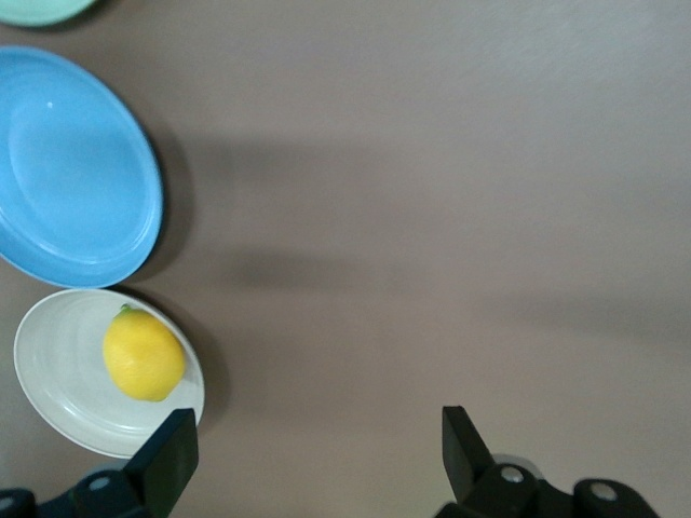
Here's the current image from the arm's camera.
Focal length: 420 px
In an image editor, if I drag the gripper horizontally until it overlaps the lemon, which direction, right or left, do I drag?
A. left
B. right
A.
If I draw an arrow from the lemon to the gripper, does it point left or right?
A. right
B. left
A.
